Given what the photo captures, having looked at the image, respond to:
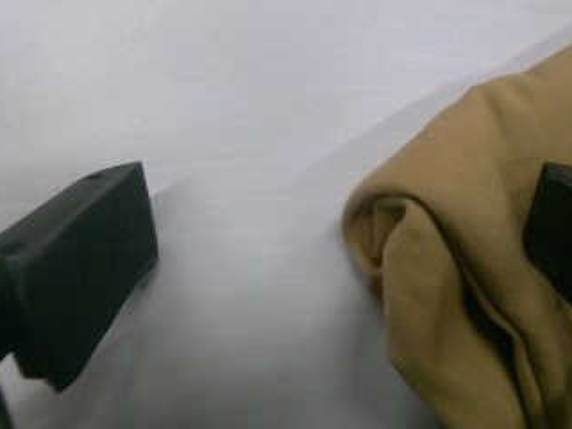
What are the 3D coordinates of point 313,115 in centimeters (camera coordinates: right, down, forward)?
(0.8, -2.7, 10.4)

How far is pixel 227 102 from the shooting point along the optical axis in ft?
0.34

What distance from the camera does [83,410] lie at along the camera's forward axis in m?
0.09

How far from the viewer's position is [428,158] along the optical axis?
0.08 metres

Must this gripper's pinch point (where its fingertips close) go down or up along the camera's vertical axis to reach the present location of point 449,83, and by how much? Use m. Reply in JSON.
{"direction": "up", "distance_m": 0.033}

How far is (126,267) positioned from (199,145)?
39mm

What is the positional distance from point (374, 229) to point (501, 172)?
3.0 centimetres

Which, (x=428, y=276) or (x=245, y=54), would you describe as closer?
(x=428, y=276)

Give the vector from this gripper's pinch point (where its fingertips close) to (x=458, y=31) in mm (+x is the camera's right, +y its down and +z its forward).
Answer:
(39, -50, 4)

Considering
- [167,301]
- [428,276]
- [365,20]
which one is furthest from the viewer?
[365,20]

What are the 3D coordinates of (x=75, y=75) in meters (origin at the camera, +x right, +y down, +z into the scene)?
(-0.056, -0.037, 0.108)

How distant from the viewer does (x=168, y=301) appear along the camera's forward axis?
9.2 centimetres

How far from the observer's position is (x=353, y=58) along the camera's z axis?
0.357 feet

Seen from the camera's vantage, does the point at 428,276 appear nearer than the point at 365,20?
Yes

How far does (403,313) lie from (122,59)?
0.10 meters

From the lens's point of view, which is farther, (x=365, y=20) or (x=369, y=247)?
(x=365, y=20)

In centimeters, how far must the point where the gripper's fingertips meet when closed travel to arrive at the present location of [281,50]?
4.4

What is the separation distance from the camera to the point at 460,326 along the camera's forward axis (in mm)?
75

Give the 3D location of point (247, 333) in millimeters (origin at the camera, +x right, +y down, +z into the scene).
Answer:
(-9, 27, 90)

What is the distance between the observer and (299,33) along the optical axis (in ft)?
0.36

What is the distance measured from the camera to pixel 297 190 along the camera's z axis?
0.322 ft

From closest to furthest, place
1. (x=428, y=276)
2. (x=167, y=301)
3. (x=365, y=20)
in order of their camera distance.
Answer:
(x=428, y=276) < (x=167, y=301) < (x=365, y=20)

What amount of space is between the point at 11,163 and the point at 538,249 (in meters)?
0.12

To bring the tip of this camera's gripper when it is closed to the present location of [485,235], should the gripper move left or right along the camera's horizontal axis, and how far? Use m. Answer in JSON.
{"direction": "right", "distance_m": 0.026}

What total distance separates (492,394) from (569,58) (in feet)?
0.25

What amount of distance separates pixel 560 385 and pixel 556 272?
0.87 inches

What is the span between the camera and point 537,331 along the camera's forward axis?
0.07m
